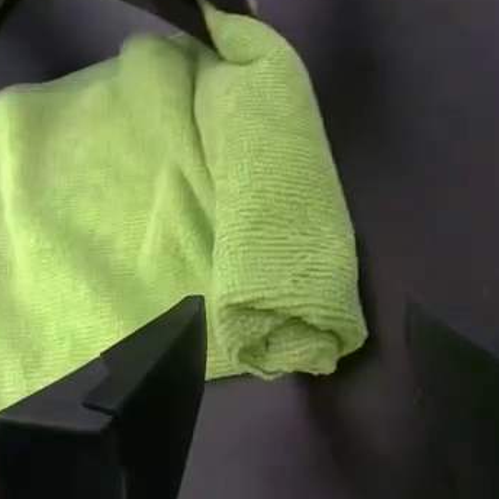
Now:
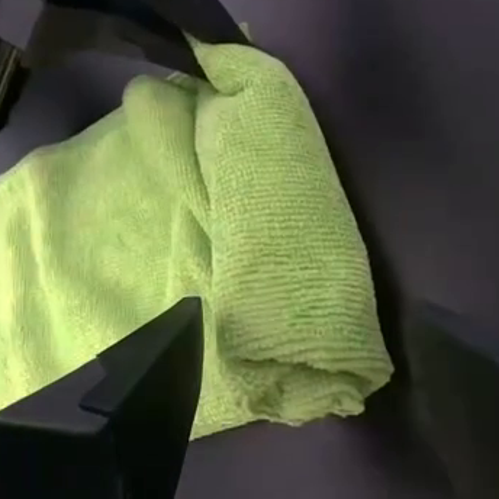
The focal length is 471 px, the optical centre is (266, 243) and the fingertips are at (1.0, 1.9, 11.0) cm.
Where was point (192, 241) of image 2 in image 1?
[179, 200]
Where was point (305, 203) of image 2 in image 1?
[308, 175]
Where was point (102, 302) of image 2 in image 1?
[74, 249]
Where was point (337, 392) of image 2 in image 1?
[322, 348]
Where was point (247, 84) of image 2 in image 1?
[259, 56]
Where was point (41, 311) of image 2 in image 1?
[3, 250]
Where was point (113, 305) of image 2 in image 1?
[86, 253]
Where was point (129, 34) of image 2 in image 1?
out of view
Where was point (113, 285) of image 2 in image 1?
[88, 233]
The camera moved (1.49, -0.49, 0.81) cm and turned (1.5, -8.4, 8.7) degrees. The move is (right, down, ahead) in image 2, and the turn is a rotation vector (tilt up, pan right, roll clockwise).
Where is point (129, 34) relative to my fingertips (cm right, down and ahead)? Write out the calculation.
Match in image 1: out of view, so can't triangulate
Depth by eye ≈ 16.5 cm
Right of the camera = (x - centre x) · depth / focal length = (129 - 266) · 16.5 / 471 = -4.8 cm
Down from the camera = (y - centre y) · depth / focal length = (34 - 243) · 16.5 / 471 = -7.3 cm
Offset = (right, down, depth) - fingertips = (-4.8, -7.3, 16.5) - (1.0, 1.9, 11.0) = (-5.8, -9.2, 5.5) cm
Between the fingers? no
